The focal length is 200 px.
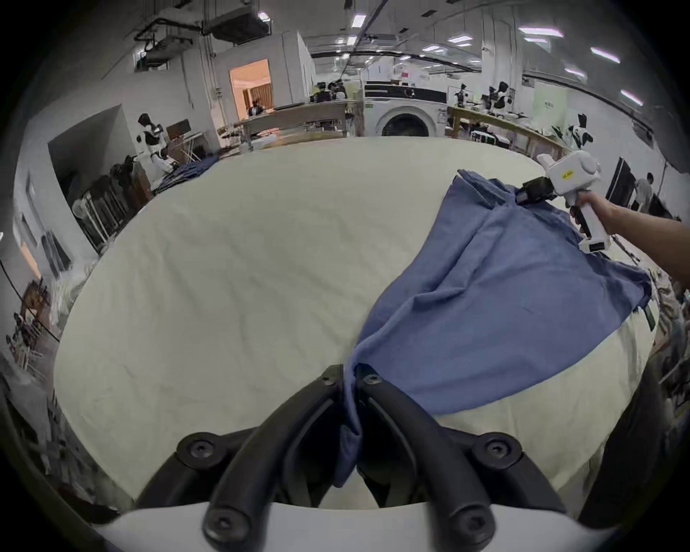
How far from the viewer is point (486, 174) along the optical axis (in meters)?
0.458

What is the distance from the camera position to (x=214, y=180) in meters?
0.541

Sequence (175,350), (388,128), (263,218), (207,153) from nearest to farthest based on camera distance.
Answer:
(175,350) < (263,218) < (388,128) < (207,153)

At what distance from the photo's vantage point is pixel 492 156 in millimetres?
633

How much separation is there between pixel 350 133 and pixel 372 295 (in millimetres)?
1586

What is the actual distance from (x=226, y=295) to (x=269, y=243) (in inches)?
3.86

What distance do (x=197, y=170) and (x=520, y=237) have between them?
102.6 centimetres

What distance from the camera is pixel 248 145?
1.310m

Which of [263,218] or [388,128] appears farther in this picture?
[388,128]

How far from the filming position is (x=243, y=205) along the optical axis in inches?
14.55

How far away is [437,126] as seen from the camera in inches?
42.61

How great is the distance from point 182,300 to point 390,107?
144.4 centimetres

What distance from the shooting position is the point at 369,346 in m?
0.163

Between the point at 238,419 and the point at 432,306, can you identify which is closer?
the point at 238,419

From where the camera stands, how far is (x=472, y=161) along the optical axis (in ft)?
1.795

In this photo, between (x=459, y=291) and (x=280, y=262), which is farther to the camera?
(x=280, y=262)

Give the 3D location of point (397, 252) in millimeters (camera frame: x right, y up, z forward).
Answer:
(65, 31, 250)

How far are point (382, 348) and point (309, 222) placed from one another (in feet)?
0.709

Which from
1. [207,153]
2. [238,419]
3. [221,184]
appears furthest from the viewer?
[207,153]

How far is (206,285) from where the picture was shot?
23.0cm

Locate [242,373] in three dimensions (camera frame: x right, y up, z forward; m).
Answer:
(-0.094, -0.089, 0.158)

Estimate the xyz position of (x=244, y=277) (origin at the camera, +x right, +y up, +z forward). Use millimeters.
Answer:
(-125, -1, 235)

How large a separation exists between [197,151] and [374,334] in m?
5.736
